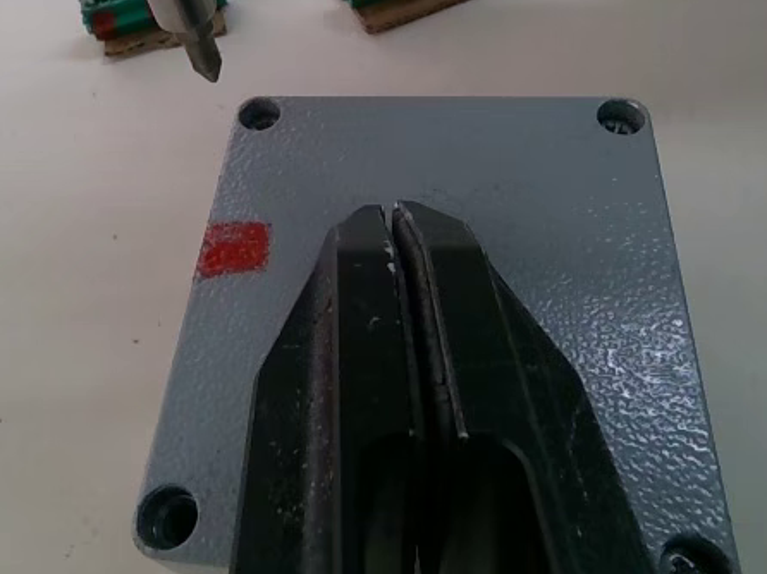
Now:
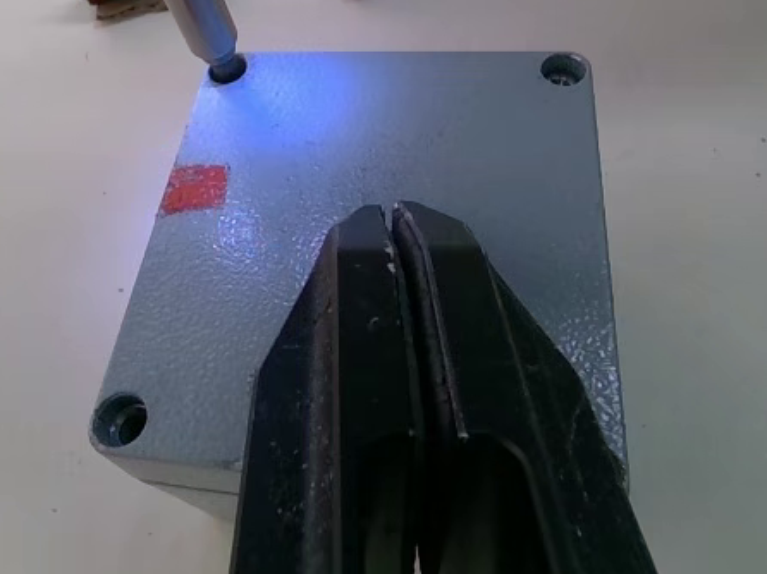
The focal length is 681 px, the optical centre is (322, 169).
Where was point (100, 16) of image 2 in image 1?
[109, 52]
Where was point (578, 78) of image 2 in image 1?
[636, 126]
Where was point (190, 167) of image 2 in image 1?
[226, 224]
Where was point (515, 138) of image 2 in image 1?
[576, 188]
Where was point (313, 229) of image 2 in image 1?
hidden
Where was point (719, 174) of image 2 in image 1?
[757, 217]
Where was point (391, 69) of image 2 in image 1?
[439, 114]
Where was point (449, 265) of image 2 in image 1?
on the gripper
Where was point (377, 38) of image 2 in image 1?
[397, 76]
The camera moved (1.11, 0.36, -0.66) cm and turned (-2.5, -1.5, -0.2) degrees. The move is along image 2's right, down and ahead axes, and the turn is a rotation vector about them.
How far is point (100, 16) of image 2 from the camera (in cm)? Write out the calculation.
In image 1: (109, 52)
Lens distortion: small
Without the rotation = (109, 52) rotated by (2.5, 1.5, 0.2) degrees = (127, 21)
Disparity in x = 127 - 100 = 27 px
Pixels from centre = 127 - 322 = -195 px
Depth = (focal length * move right - pixels from centre * move ahead) / disparity = (681 * 1.11 - (-195) * (-0.66)) / 27 = (755.91 - 128.7) / 27 = 627.21 / 27 = 23.2 cm
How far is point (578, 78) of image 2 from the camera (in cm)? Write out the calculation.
In image 1: (636, 126)
Lens distortion: small
Without the rotation = (636, 126) rotated by (2.5, 1.5, 0.2) degrees = (659, 96)
Disparity in x = 659 - 578 = 81 px
Pixels from centre = 659 - 322 = 337 px
Depth = (focal length * move right - pixels from centre * move ahead) / disparity = (681 * 1.11 - 337 * (-0.66)) / 81 = (755.91 - (-222.42)) / 81 = 978.33 / 81 = 12.1 cm
